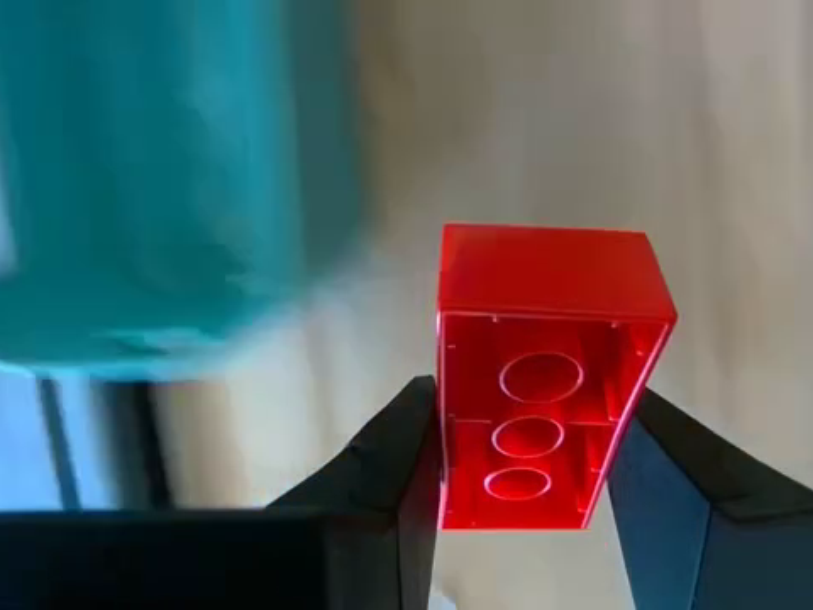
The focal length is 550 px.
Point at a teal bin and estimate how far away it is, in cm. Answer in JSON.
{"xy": [173, 109], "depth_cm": 23.2}
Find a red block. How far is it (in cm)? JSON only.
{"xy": [558, 312], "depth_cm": 7.0}
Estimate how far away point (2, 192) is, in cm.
20.0
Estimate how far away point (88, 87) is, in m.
0.227
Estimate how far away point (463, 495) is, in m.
0.101
